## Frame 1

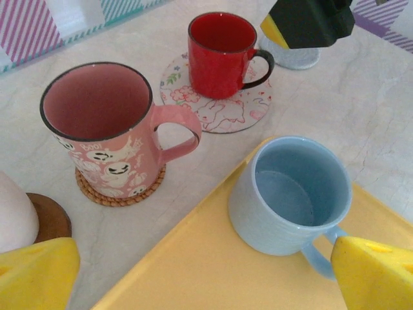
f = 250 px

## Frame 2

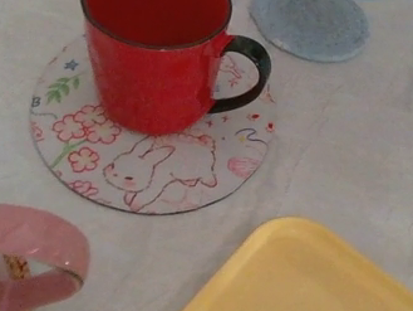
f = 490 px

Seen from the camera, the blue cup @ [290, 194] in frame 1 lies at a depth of 29.8 centimeters.
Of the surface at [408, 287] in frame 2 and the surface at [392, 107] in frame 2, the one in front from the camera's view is the surface at [408, 287] in frame 2.
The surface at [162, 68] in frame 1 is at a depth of 40.7 centimeters.
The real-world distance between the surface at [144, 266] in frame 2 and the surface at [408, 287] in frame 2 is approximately 16.3 centimeters.
